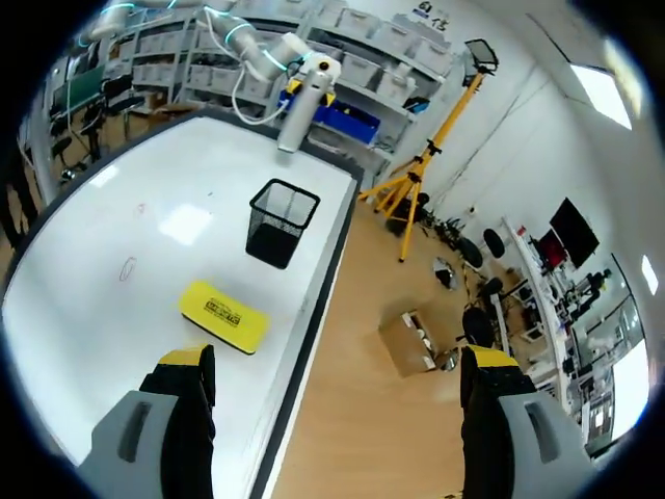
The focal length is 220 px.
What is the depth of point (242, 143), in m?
0.503
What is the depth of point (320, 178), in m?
0.537
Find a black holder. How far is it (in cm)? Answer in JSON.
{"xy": [283, 208], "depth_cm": 32.3}
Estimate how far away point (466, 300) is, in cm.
186.3
